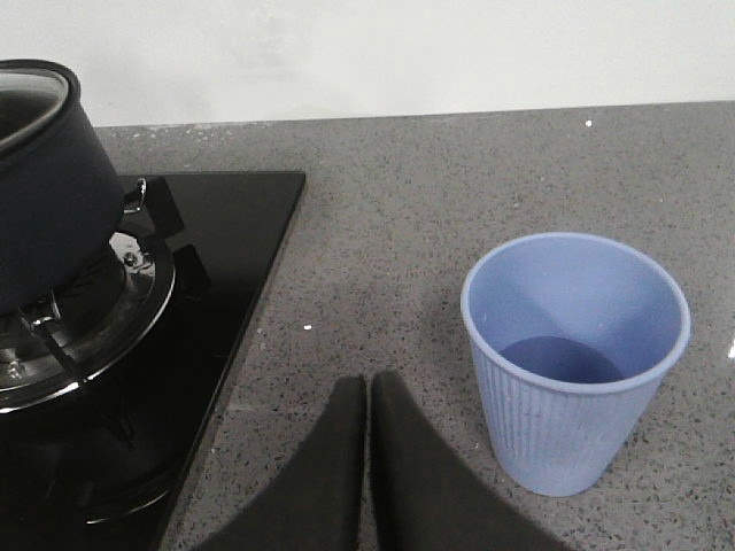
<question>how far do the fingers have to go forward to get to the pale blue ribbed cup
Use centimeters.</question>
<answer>approx. 13.5 cm</answer>
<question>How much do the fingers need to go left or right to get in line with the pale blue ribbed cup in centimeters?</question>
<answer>right by 9.8 cm</answer>
